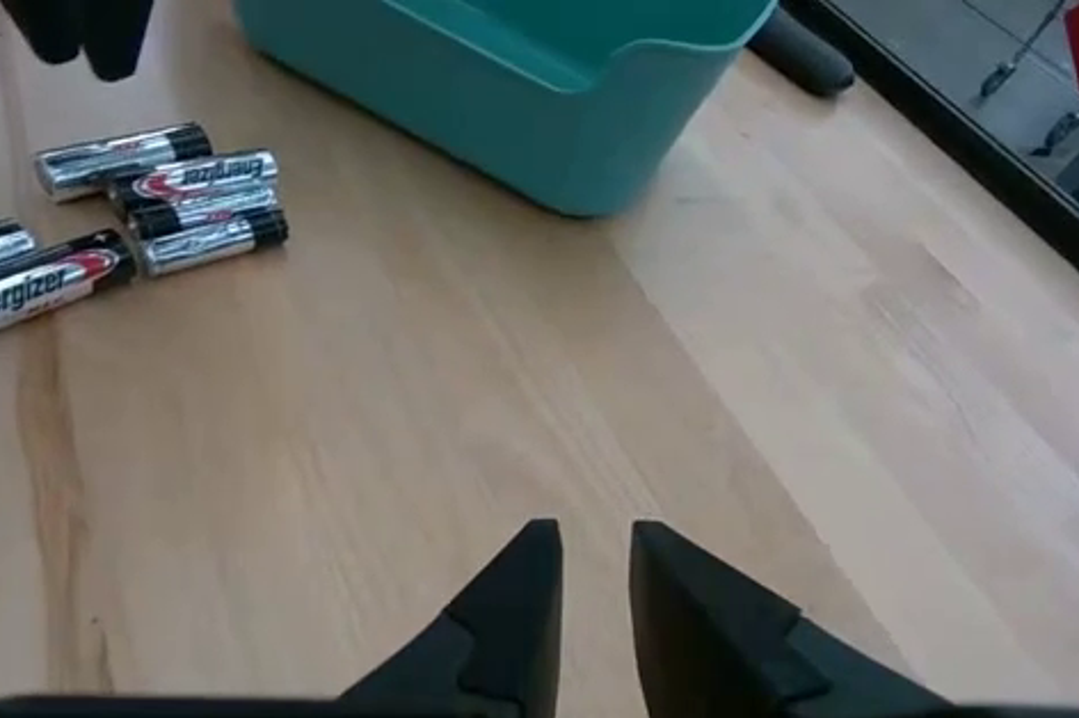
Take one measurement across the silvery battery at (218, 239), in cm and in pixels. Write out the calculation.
Real size ≈ 4.4 cm
Endpoints: (142, 261), (287, 221)
Size in the image = √((287 − 142)² + (261 − 221)²) = 150 px
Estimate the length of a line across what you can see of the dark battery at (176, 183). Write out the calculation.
Real size ≈ 4.9 cm
Endpoints: (111, 199), (274, 161)
Size in the image = √((274 − 111)² + (199 − 161)²) = 167 px
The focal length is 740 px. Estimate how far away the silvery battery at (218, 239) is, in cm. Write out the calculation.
Distance = focal length × real size / size in the image = 740 × 4.4 / 150 = 21.7 cm
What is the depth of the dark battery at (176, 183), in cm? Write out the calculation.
Distance = focal length × real size / size in the image = 740 × 4.9 / 167 = 21.7 cm
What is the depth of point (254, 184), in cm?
23.2
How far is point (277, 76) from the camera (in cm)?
29.1
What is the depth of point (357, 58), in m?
0.267
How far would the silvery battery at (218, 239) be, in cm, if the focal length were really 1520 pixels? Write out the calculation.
Distance = focal length × real size / size in the image = 1520 × 4.4 / 150 = 44.6 cm
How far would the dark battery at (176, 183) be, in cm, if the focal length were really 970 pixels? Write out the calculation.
Distance = focal length × real size / size in the image = 970 × 4.9 / 167 = 28.5 cm
